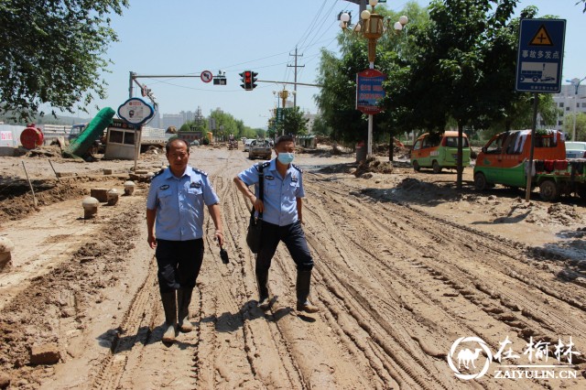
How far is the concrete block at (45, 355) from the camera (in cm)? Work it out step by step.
Opposite edges: (29, 354), (60, 354)
Physical size ≈ 25.0 cm
Apparent size = 60 - 29 = 31 px
Focal length ≈ 510 px
Distance from the camera = focal length * physical size / apparent size = 510 * 25.0 / 31 = 411.3 cm
